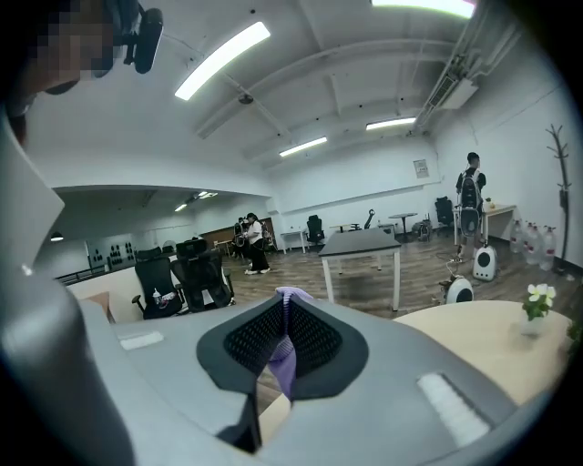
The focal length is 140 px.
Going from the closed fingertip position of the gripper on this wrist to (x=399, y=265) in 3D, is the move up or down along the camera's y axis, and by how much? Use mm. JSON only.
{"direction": "down", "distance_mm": 292}

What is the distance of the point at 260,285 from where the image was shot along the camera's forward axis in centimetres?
258.6

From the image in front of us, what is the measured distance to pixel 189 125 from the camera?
198.8 centimetres

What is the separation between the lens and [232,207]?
19.217ft

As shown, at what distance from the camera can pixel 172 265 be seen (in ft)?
3.446

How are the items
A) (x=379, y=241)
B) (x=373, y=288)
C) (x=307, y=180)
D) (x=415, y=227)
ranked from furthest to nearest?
(x=307, y=180) → (x=415, y=227) → (x=373, y=288) → (x=379, y=241)

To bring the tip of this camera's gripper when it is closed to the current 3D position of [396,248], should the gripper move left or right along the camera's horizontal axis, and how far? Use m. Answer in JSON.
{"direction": "right", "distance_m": 0.987}

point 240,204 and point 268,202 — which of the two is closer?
point 268,202

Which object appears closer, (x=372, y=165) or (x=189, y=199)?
(x=372, y=165)

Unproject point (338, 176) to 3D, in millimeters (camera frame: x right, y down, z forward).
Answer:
(1566, -1670, 4081)

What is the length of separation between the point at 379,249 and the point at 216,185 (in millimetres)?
3196

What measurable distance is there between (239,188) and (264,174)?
1569 mm

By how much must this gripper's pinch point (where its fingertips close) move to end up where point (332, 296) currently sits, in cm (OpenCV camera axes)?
(49.1, 69.4, 128.7)

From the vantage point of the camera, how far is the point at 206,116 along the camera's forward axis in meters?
1.976

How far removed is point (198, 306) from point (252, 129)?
11.608 ft

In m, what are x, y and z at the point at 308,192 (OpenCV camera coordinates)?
(0.657, -1.232, 4.573)

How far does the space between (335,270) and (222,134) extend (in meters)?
3.900

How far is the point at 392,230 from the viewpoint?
130.32 inches

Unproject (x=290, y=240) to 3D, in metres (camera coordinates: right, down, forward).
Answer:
(0.041, 0.455, 5.160)

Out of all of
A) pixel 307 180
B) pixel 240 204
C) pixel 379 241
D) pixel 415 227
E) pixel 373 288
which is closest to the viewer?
pixel 379 241

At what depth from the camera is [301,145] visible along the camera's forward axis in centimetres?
292.5

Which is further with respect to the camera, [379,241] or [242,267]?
[242,267]

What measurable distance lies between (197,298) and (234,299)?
3.459ft

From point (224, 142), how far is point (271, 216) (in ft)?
9.692

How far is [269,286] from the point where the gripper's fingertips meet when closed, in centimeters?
262.4

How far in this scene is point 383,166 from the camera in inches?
136.14

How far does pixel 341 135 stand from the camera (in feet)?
11.014
